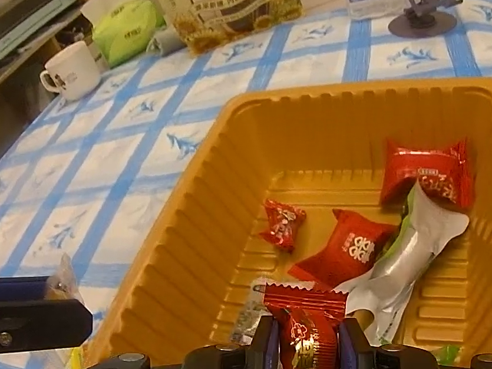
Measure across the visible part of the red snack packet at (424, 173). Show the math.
True size ~ 6.1 cm
Edges: (385, 173), (471, 173)
Size in pixels = 471 - 385 = 86 px
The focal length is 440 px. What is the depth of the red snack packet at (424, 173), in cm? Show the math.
Distance = focal length * true size / size in pixels = 440 * 6.1 / 86 = 31.2 cm
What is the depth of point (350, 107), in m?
0.32
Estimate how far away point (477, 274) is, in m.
0.24
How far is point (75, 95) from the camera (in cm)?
67.3
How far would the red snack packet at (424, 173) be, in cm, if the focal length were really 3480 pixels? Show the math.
Distance = focal length * true size / size in pixels = 3480 * 6.1 / 86 = 246.8 cm
